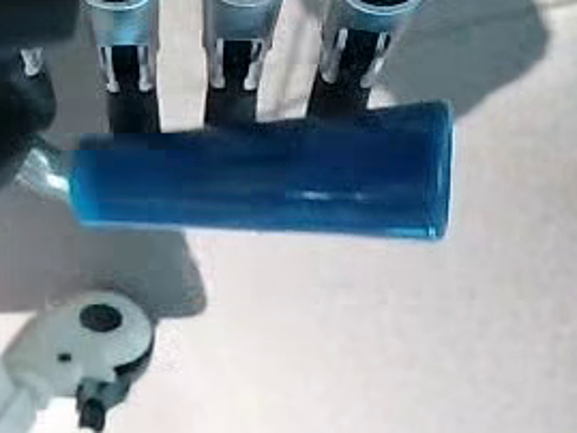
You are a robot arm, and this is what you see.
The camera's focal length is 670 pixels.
Input: Camera distance of the spot at pixel (425,52)? In mm, please. A rough figure will do. Tell me briefly.
Output: I'd estimate 505 millimeters.
Input: What's the spatial distance between the spot at pixel (198,333) and the spot at pixel (425,52)? In mm, please. A rough figure will do. Tell me briefly.
Output: Roughly 303 millimeters in a straight line.
Input: Tell me how far into the scene the spot at pixel (472,159) sits, measured from the camera. In mm, please. A rough figure will do. Tell me briefly.
Output: About 539 millimeters from the camera.
Input: how far away is the spot at pixel (198,333) from the camera in this shot
In mm, please. A rough figure will do. Tell me briefly.
Output: Close to 626 millimeters.
Input: What is the depth value of the spot at pixel (284,371)? In mm, please. A rough figure will do. Tell me briefly.
Output: Estimated at 637 millimeters.
Input: For this photo, is the spot at pixel (74,22) or the spot at pixel (545,99) closer to the camera? Tell me briefly.
Output: The spot at pixel (74,22) sits closer.
Input: Estimate the camera's range to the spot at pixel (376,348). In mm, please. A rough figure will do. Tell me briefly.
Output: Looks like 614 millimeters.
Input: what is distance between the spot at pixel (472,159) and the spot at pixel (284,371)
In mm, please. A rough figure will do. Tell me briefly.
Output: Roughly 248 millimeters.
